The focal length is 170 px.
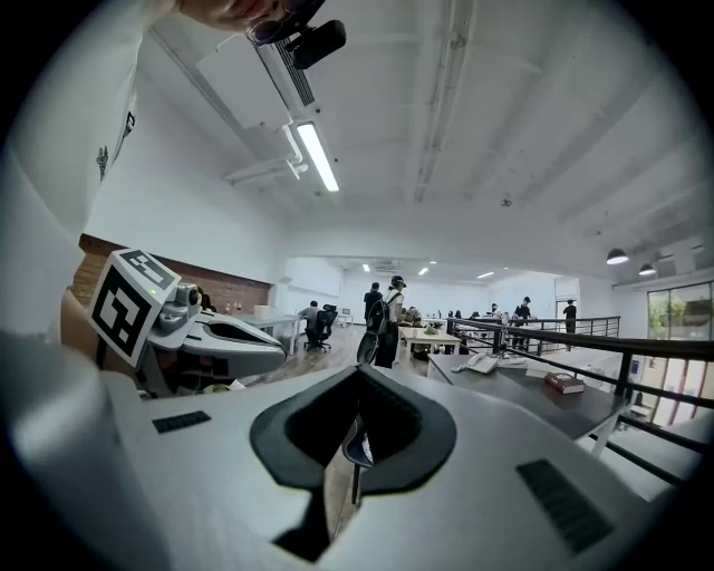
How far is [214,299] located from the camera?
2.15 metres

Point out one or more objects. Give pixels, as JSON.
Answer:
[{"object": "blue chair", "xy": [355, 443]}]

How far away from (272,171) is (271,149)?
17.01 inches

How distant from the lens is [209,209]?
5.902 ft

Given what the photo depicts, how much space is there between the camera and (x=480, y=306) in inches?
200.53

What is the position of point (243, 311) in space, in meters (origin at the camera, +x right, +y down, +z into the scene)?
(-2.145, 0.542, 2.790)

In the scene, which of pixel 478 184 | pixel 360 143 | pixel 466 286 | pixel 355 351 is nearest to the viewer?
pixel 360 143

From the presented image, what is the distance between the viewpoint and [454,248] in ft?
10.49

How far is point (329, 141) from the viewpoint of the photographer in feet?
6.73

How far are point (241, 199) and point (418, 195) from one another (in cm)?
335.3

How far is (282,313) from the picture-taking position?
3.67m

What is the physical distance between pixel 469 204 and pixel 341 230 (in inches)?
115.55

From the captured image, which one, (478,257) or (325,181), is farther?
(478,257)

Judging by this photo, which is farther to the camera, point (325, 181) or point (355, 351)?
point (355, 351)

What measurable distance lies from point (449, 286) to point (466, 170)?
386.1 cm

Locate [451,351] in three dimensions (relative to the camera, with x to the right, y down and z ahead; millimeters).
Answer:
(1858, 1375, 2966)

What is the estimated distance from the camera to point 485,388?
2.266 feet

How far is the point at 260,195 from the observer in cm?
275.4
